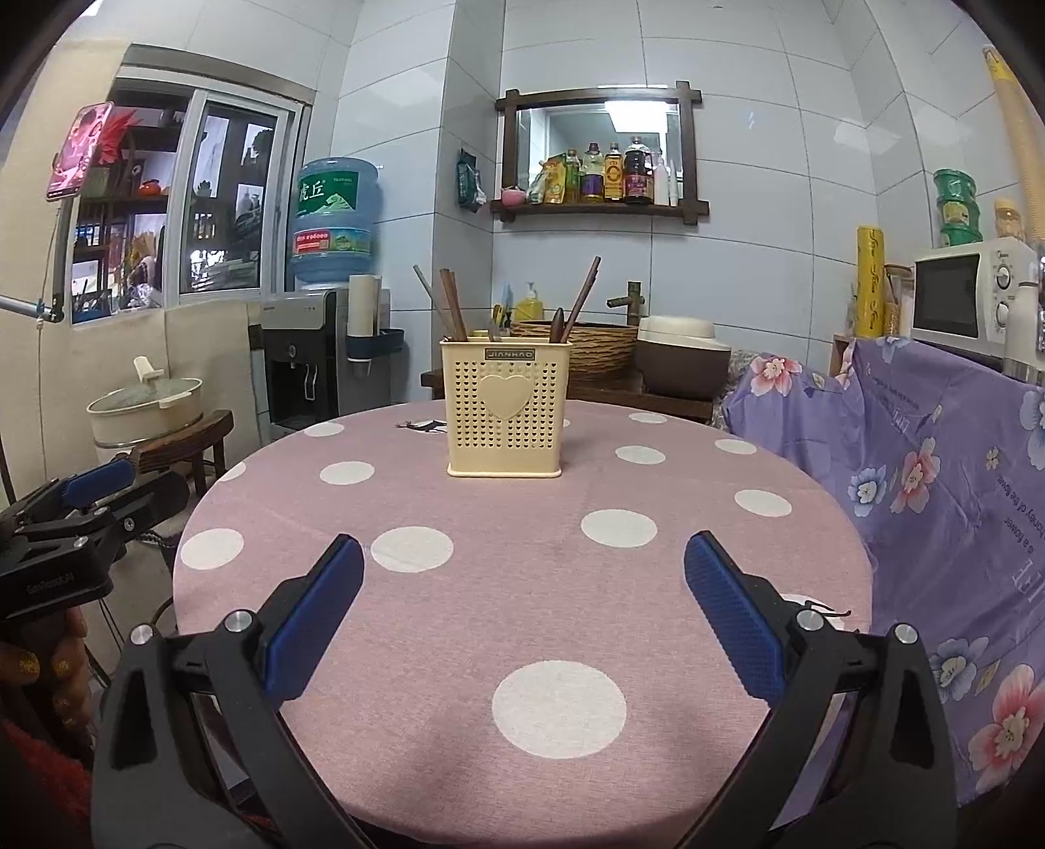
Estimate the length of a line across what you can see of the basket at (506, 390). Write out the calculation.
True size ≈ 12.9 cm
Edges: (447, 408), (563, 408)
Size in the image = 563 - 447 = 116 px
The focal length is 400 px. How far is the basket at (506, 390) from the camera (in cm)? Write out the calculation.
Distance from the camera = focal length * true size / size in the image = 400 * 12.9 / 116 = 44.5 cm
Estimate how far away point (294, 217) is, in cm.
94.4
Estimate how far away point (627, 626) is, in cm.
23.4
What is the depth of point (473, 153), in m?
1.17
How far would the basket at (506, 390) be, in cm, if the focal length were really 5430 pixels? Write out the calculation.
Distance from the camera = focal length * true size / size in the image = 5430 * 12.9 / 116 = 603.9 cm
